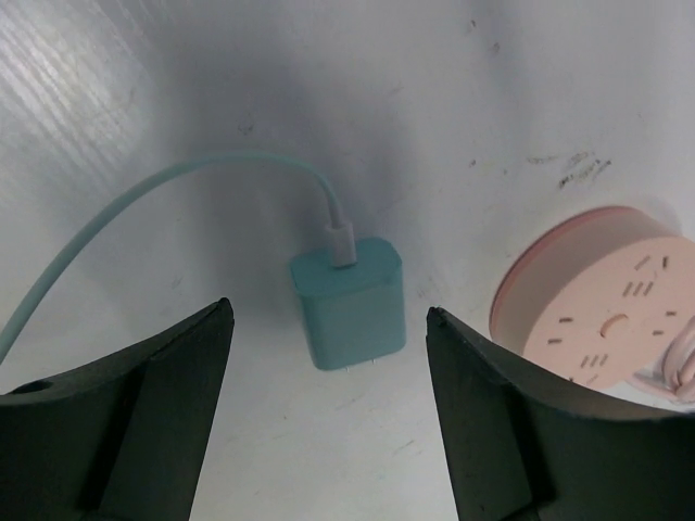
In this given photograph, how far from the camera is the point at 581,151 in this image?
0.586ft

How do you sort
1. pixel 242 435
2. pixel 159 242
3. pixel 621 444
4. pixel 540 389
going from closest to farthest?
pixel 621 444
pixel 540 389
pixel 159 242
pixel 242 435

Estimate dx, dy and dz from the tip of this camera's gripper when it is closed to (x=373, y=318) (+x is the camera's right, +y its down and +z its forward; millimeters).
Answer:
(16, 4, 15)

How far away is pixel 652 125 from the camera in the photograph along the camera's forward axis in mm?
180

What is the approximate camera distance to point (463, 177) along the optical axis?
0.562 feet

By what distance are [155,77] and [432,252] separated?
0.124m

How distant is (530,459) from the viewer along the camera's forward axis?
0.065 m

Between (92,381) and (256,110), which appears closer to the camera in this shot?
(92,381)

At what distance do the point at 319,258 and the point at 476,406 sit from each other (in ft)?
0.298

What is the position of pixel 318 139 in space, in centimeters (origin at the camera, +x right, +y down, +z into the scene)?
(-0.9, -4.3, 14.8)

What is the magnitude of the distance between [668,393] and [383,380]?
0.699 ft

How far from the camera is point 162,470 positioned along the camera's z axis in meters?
0.095

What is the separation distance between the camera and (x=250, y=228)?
16.0cm

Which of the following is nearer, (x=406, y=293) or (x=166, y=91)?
(x=166, y=91)

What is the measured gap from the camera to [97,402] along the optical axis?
7.0 cm

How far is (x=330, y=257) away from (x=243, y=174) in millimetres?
44

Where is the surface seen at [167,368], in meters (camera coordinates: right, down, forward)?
(-0.041, 0.024, 0.097)

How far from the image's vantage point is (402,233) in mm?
179

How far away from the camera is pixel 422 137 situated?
15.8cm

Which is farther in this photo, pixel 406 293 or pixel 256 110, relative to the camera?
pixel 406 293

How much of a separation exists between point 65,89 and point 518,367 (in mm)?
143

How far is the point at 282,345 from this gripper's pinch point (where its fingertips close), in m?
0.056

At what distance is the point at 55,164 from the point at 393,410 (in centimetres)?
20.0

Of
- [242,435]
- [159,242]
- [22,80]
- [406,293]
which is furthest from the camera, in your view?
[242,435]

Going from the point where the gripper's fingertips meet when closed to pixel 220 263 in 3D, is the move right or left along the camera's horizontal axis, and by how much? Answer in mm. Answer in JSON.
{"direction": "left", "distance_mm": 43}

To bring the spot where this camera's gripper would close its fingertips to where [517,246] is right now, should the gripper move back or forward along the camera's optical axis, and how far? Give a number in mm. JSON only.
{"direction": "forward", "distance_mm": 49}

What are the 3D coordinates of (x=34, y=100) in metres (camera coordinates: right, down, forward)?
(-0.090, -0.047, 0.122)
